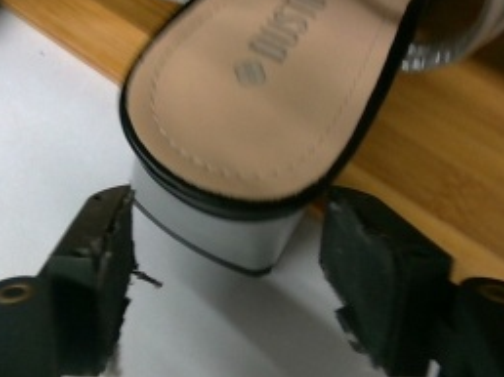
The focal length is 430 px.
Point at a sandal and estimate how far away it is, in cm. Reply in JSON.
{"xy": [264, 69], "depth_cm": 10.0}
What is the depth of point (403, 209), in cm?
13.3
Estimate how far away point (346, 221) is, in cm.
8.8
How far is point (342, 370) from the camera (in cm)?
12.9
